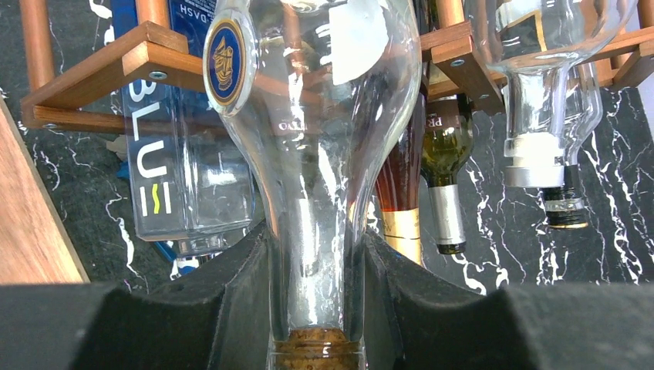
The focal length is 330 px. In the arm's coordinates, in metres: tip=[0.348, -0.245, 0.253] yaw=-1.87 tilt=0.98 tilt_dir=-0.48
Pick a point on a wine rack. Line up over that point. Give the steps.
Wine rack: at (146, 55)
Going straight down, the gripper lands at: (315, 227)
Error right in the picture: about -0.072 m
Error up in the picture: about 0.070 m
Picture right, in the arm's axes = (cos(yaw), sin(yaw)) = (cos(-1.87), sin(-1.87)) = (-0.295, -0.956)
Picture up, in the arm's axes = (-sin(yaw), cos(yaw)) = (0.956, -0.295)
Move = error right * picture right + error up * picture up = -0.072 * (-0.295, -0.956) + 0.070 * (0.956, -0.295) = (0.088, 0.048) m
New position = tip + move = (0.348, -0.245) + (0.088, 0.048) = (0.436, -0.197) m
Distance to move = sqrt(0.088^2 + 0.048^2) = 0.100 m
Lined up before the move (within 0.02 m)? 0.100 >= 0.02, so no
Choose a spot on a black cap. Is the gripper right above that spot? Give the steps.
Black cap: at (446, 248)
Going straight down, the gripper lands at: (315, 227)
Error right in the picture: about 0.170 m
Error up in the picture: about -0.027 m
Picture right, in the arm's axes = (cos(yaw), sin(yaw)) = (cos(-1.87), sin(-1.87)) = (-0.295, -0.956)
Picture up, in the arm's axes = (-sin(yaw), cos(yaw)) = (0.956, -0.295)
Move = error right * picture right + error up * picture up = 0.170 * (-0.295, -0.956) + (-0.027) * (0.956, -0.295) = (-0.076, -0.155) m
New position = tip + move = (0.348, -0.245) + (-0.076, -0.155) = (0.272, -0.400) m
Distance to move = sqrt((-0.076)^2 + (-0.155)^2) = 0.173 m
Lined up (within 0.02 m)? 0.173 >= 0.02, so no
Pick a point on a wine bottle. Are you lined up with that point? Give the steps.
Wine bottle: at (398, 179)
Going straight down, the gripper lands at: (315, 227)
Error right in the picture: about 0.085 m
Error up in the picture: about 0.034 m
Picture right, in the arm's axes = (cos(yaw), sin(yaw)) = (cos(-1.87), sin(-1.87)) = (-0.295, -0.956)
Picture up, in the arm's axes = (-sin(yaw), cos(yaw)) = (0.956, -0.295)
Move = error right * picture right + error up * picture up = 0.085 * (-0.295, -0.956) + 0.034 * (0.956, -0.295) = (0.007, -0.091) m
New position = tip + move = (0.348, -0.245) + (0.007, -0.091) = (0.355, -0.336) m
Distance to move = sqrt(0.007^2 + (-0.091)^2) = 0.091 m
Lined up (within 0.02 m)? 0.091 >= 0.02, so no
